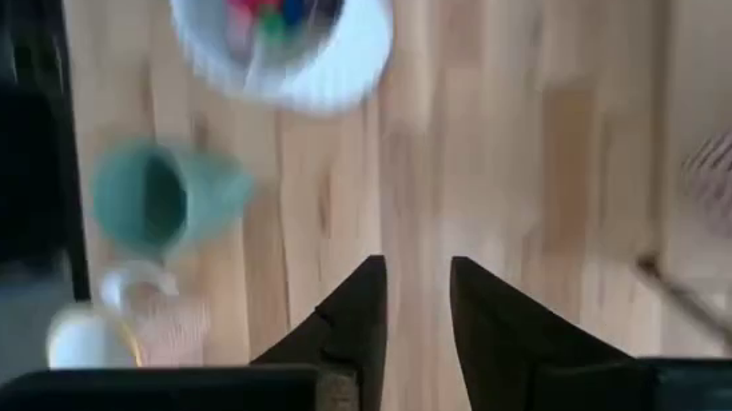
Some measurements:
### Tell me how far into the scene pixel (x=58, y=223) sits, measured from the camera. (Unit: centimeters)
46.7 centimeters

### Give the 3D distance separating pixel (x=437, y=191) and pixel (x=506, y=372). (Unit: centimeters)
29.9 centimeters

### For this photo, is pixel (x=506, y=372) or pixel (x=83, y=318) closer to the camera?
pixel (x=506, y=372)

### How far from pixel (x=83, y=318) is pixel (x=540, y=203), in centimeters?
36.7 centimeters

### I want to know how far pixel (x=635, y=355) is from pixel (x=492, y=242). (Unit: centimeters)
14.3 centimeters

